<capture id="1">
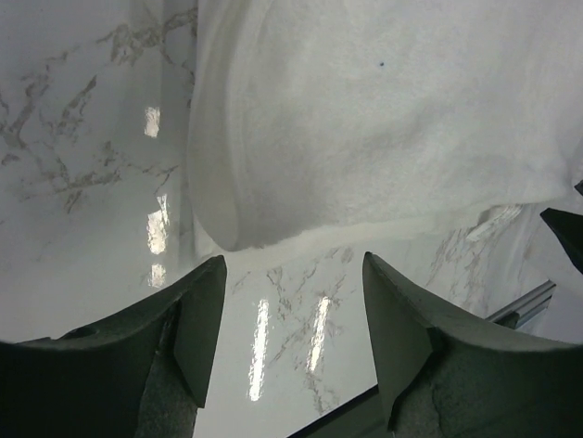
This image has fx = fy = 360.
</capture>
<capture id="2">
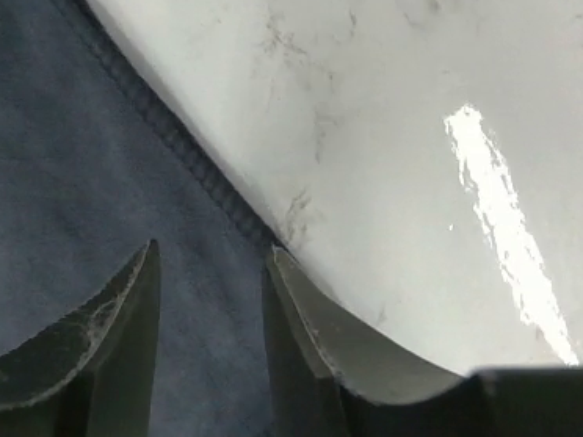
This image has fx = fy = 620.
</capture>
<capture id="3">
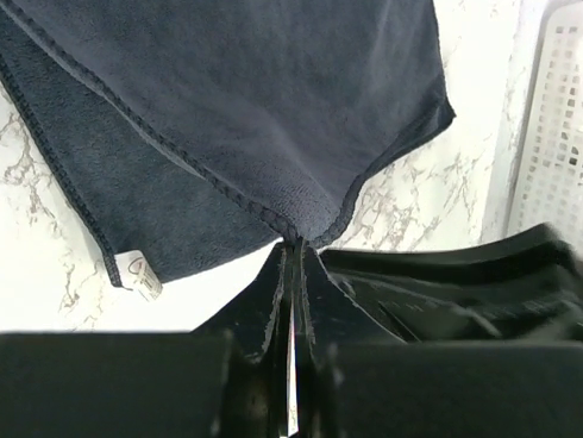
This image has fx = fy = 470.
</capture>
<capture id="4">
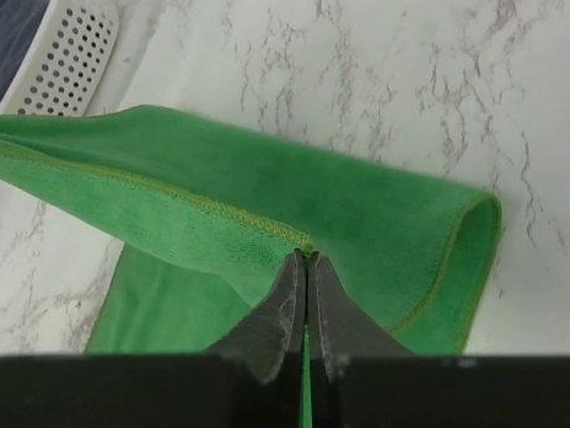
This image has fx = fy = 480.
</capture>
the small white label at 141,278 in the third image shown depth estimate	24.7 centimetres
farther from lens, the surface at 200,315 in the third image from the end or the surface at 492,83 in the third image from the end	The surface at 200,315 in the third image from the end
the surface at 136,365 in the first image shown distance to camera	6.8 centimetres
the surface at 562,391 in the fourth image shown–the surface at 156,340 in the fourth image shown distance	38.3 centimetres
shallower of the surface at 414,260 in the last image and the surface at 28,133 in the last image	The surface at 414,260 in the last image
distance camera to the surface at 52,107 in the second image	18.9 centimetres
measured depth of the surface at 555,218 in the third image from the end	18.1 centimetres
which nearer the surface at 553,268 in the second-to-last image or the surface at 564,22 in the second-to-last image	The surface at 553,268 in the second-to-last image
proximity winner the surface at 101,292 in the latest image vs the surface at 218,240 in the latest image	The surface at 218,240 in the latest image
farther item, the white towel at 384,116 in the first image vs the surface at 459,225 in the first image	The surface at 459,225 in the first image
